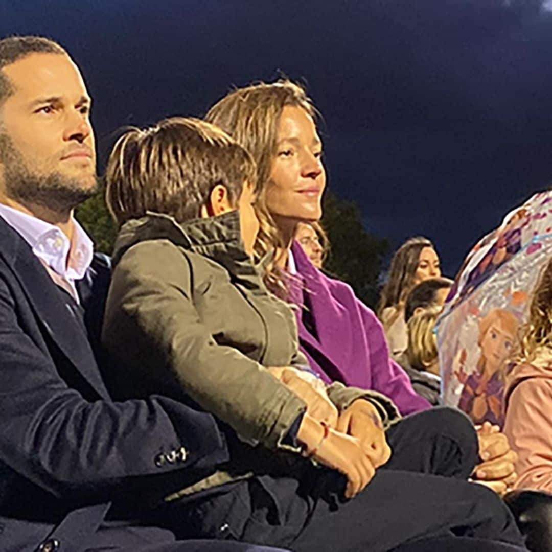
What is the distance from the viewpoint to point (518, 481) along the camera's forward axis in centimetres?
305

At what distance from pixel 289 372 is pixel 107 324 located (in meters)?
0.33

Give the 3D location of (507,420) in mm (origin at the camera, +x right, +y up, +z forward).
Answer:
(584, -365, 3246)

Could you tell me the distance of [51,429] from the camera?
6.52ft

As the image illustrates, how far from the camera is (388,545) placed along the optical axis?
223 cm

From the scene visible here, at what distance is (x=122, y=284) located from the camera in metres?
2.15

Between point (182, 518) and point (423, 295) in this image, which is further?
point (423, 295)

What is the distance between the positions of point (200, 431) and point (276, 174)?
39.7 inches

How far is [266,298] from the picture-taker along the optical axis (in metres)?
2.29

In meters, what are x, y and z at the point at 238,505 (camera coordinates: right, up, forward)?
(-0.06, -0.38, 2.13)

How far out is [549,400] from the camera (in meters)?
3.17

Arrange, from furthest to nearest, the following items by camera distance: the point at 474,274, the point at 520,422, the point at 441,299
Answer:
1. the point at 441,299
2. the point at 474,274
3. the point at 520,422

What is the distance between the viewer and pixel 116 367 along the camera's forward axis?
2213 millimetres

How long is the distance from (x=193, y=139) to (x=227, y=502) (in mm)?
685

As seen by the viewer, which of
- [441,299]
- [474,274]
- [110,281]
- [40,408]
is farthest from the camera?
[441,299]

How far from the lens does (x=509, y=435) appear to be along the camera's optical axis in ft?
10.5

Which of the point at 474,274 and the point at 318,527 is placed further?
the point at 474,274

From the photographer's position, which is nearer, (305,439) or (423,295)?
(305,439)

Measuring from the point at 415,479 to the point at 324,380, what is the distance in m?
0.49

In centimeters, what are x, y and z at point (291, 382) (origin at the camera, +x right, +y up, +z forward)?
(3, -19, 224)

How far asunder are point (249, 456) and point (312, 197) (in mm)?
944

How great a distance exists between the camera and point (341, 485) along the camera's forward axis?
218cm

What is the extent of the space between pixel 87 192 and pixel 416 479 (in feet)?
2.65
